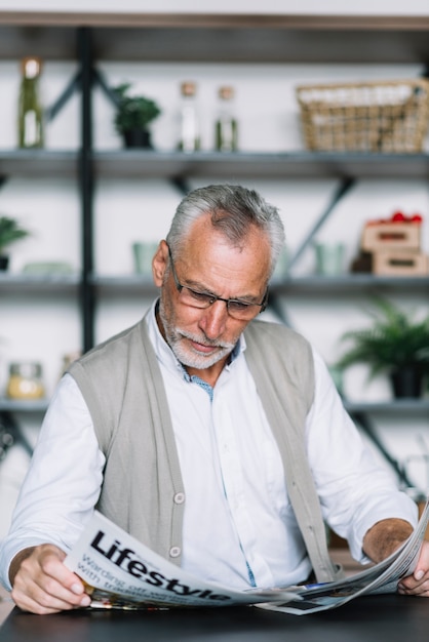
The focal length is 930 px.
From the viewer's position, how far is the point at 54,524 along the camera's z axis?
156 centimetres

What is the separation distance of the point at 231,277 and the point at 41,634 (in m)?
0.76

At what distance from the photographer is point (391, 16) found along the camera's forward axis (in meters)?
3.67

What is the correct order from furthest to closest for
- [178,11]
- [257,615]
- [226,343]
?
[178,11] → [226,343] → [257,615]

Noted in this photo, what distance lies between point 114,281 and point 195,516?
201cm

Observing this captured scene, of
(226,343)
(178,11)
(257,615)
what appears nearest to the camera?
(257,615)

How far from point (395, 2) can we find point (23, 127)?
5.52 feet

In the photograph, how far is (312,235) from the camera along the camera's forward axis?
406 centimetres

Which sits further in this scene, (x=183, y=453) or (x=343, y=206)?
(x=343, y=206)

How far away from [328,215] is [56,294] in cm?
123

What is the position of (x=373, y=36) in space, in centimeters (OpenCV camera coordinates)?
(65, -116, 380)

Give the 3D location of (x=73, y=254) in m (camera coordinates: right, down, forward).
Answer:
(-0.61, -0.28, 4.00)

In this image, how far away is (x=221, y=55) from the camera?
13.2 feet

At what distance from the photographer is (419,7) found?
4.05m

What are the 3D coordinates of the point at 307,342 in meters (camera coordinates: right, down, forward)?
(0.20, 0.05, 2.04)

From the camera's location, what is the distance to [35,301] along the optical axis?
4027 millimetres

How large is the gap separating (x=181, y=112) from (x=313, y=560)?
8.38 ft

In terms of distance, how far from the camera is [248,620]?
130 cm

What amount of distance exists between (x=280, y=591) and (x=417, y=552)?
25cm

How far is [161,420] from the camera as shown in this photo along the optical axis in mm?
1780

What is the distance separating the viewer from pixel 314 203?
13.4ft

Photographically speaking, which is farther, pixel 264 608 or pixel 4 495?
pixel 4 495
